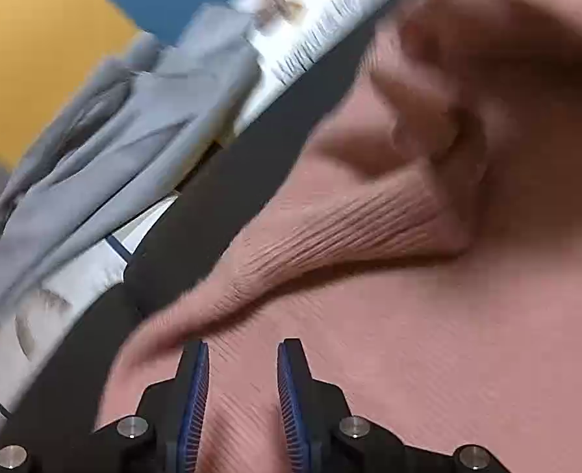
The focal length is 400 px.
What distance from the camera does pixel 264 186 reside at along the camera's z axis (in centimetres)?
29.0

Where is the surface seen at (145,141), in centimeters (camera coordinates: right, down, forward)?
(-21.2, -14.1, 54.7)

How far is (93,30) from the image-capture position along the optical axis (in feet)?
2.09

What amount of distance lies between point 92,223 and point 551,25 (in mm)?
578

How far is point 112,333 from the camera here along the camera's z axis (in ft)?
0.93

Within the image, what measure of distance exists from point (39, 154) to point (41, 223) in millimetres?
149

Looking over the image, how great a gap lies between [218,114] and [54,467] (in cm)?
54.1

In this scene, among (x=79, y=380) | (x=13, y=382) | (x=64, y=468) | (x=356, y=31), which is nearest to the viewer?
(x=64, y=468)

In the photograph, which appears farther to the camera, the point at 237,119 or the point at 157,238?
the point at 237,119

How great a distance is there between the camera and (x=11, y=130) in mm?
610

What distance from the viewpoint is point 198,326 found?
0.17 m

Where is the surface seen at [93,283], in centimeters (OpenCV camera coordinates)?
(-27.5, 6.6, 50.7)

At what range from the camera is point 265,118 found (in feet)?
1.11

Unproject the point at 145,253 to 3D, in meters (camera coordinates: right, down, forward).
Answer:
(-0.120, 0.014, 0.315)

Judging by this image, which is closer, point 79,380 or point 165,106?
point 79,380

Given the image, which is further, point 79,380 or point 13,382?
point 13,382

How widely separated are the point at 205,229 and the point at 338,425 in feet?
0.76

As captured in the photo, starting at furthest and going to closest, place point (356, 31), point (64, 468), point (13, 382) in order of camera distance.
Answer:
point (13, 382) > point (356, 31) > point (64, 468)

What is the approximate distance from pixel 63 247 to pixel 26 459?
55.2 centimetres

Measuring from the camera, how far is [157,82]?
25.17 inches

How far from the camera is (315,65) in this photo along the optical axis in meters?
0.35

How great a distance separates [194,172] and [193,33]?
0.27 m

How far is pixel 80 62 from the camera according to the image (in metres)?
0.65
